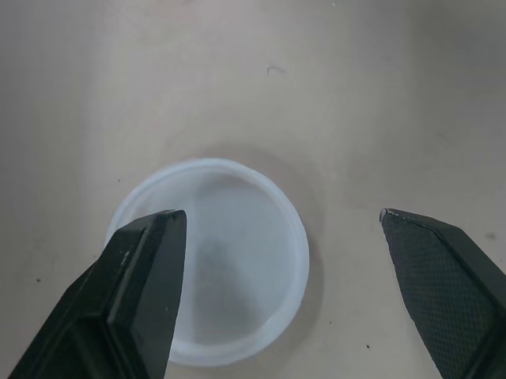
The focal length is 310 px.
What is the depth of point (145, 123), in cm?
11.9
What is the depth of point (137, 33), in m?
0.125
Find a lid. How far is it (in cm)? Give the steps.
Location: (214, 268)
Opposite edges: (165, 167), (267, 346)
Size in the image = √((267 − 165)² + (346 − 167)²) = 206 px
True size ≈ 7.3 cm
Depth = focal length × true size / size in the image = 310 × 7.3 / 206 = 11.0 cm
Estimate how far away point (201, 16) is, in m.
0.127
